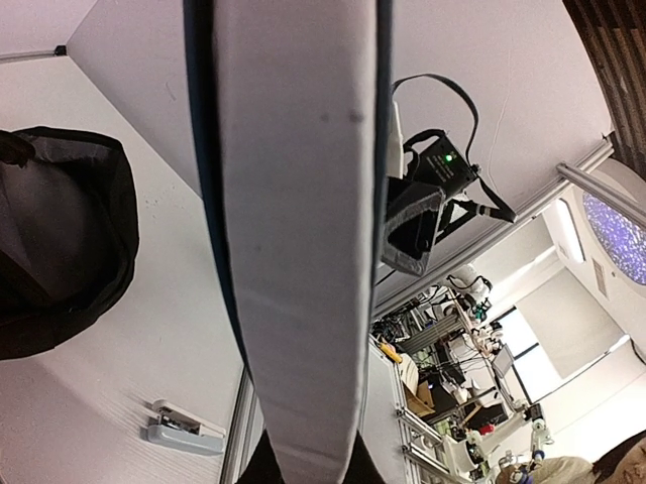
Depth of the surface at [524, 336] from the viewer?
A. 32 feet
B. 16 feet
B. 16 feet
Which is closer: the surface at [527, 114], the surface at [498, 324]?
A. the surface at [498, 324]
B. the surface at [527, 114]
B. the surface at [527, 114]
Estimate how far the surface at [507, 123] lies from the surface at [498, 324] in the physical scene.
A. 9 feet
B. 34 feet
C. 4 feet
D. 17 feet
A. 9 feet
